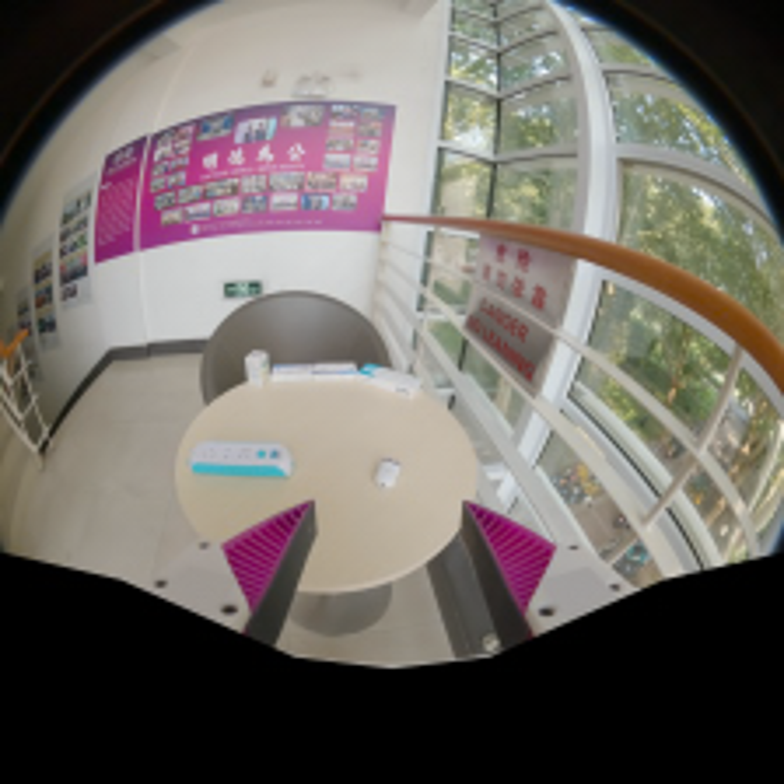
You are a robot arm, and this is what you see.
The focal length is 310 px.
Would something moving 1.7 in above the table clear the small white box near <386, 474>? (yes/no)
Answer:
yes
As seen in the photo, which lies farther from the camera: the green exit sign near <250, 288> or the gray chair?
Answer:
green exit sign
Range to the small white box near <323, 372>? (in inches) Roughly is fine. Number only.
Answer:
30
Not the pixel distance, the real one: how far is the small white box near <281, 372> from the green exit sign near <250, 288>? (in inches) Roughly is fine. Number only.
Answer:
76
